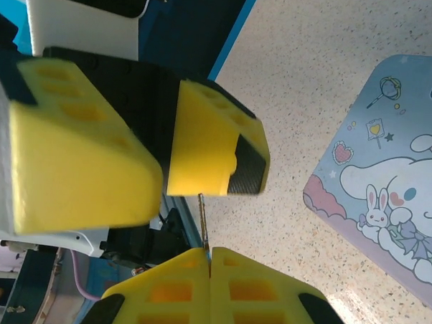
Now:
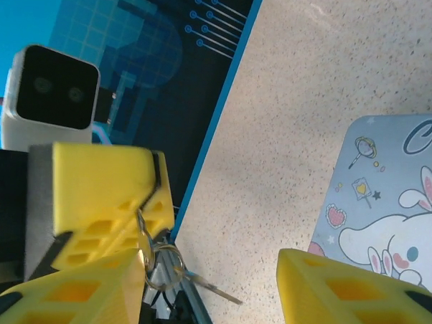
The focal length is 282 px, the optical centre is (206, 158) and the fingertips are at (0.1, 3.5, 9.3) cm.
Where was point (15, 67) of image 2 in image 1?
out of view
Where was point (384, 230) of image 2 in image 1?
[388, 170]
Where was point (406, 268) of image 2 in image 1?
[400, 206]
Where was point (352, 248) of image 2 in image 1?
[352, 184]
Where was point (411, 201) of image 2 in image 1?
[423, 145]
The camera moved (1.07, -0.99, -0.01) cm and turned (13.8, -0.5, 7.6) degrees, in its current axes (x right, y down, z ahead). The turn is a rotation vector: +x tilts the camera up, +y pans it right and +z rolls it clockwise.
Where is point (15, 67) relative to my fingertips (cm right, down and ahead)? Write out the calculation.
Match in image 1: out of view, so can't triangulate
Depth by eye ≈ 14.7 cm
Right of the camera ≈ -10.1 cm
Down from the camera ≈ -4.8 cm
From the fingertips = (right, down, depth) − fingertips = (-10.1, -4.8, 14.7) − (0.1, 3.5, 9.3) = (-10.2, -8.3, 5.4) cm
Would closing now pinch that exact spot? no
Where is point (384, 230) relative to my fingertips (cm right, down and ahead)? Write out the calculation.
Match in image 1: (388, 170)
Lens distortion: small
Without the rotation = (388, 170) rotated by (-13.8, 0.5, -7.6) degrees = (402, 214)
Disparity in x = 402 − 384 = 18 px
Pixels from centre = 402 − 206 = 196 px
Depth = (focal length × move right − pixels from centre × move ahead) ÷ disparity = (282 × 1.07 − 196 × (-0.01)) ÷ 18 = (301.74 − (-1.96)) ÷ 18 = 303.7 ÷ 18 = 16.9 cm
Right of the camera ≈ 10.8 cm
Down from the camera ≈ 4.4 cm
From the fingertips = (right, down, depth) − fingertips = (10.8, 4.4, 16.9) − (0.1, 3.5, 9.3) = (10.7, 0.9, 7.6) cm
Would closing now pinch that exact spot? no
